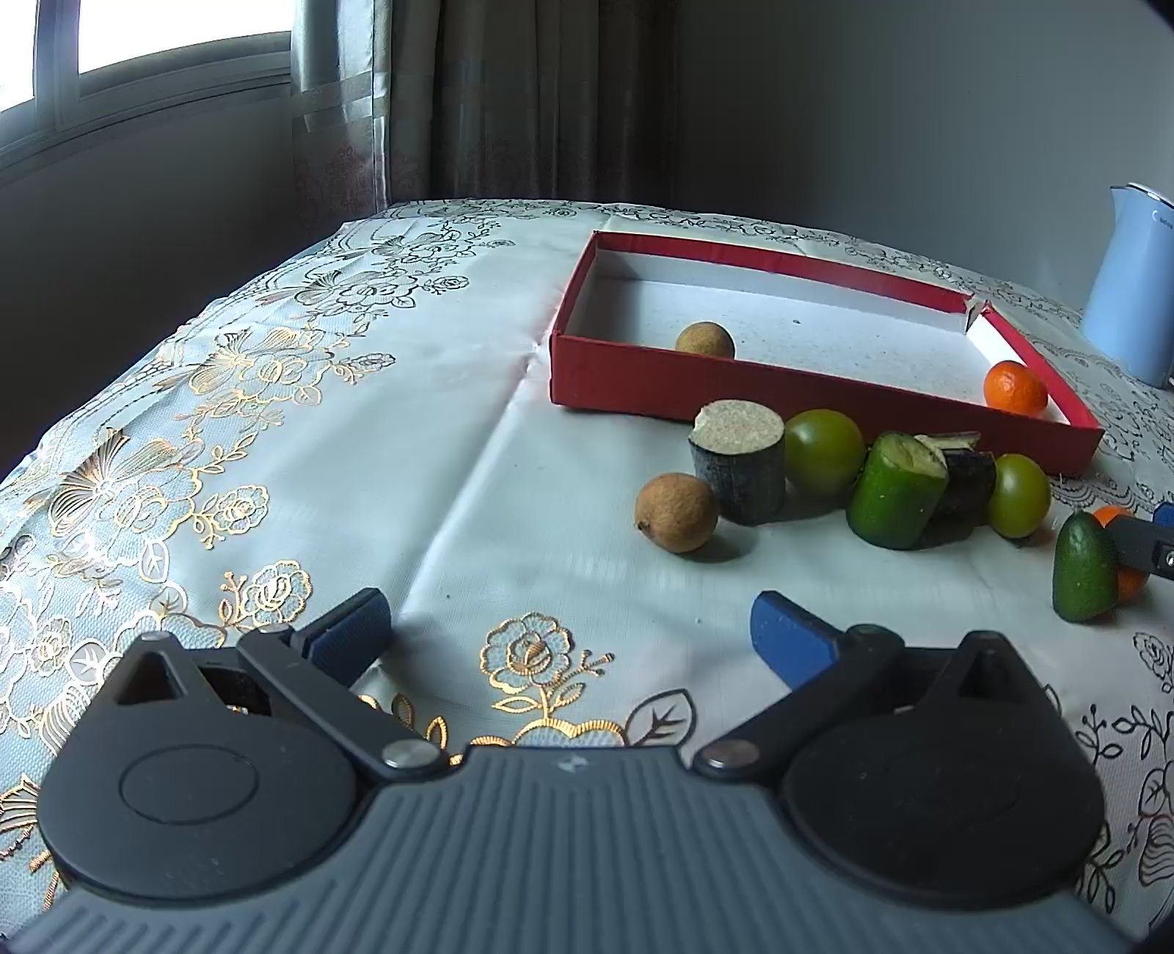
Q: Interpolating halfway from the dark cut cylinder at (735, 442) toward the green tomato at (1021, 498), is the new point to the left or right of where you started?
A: right
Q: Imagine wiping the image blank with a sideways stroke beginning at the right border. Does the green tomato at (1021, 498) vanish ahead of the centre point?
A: yes
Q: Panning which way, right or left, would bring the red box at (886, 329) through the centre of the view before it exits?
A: right
